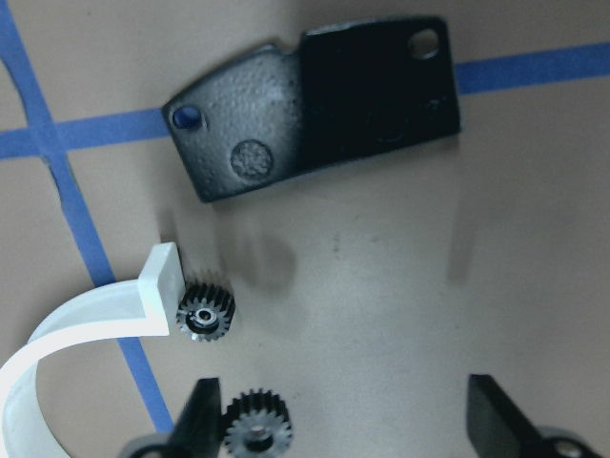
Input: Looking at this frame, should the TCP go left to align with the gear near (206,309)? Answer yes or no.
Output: yes
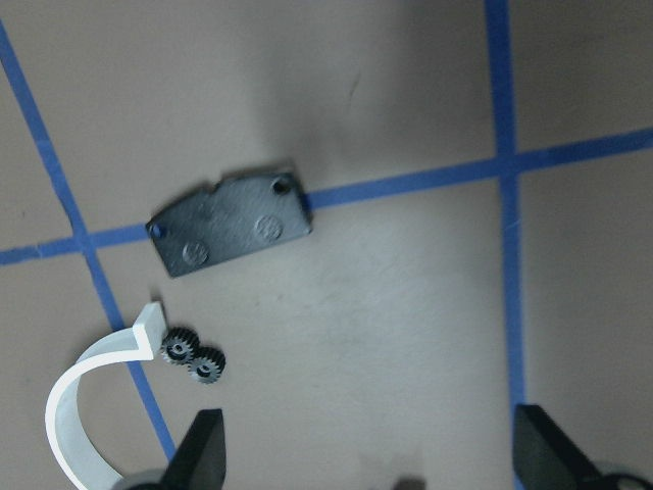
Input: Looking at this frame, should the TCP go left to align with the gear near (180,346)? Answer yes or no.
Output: yes
